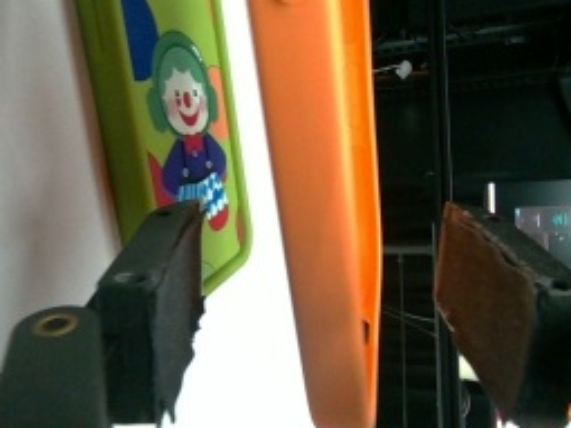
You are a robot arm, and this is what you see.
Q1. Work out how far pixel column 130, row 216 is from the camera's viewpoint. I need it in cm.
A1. 15.1 centimeters

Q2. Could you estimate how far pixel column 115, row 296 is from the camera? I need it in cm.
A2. 6.6 centimeters

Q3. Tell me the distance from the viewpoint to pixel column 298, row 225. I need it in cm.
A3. 7.3 centimeters

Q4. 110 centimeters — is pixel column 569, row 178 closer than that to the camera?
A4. no

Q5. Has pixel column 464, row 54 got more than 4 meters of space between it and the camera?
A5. no

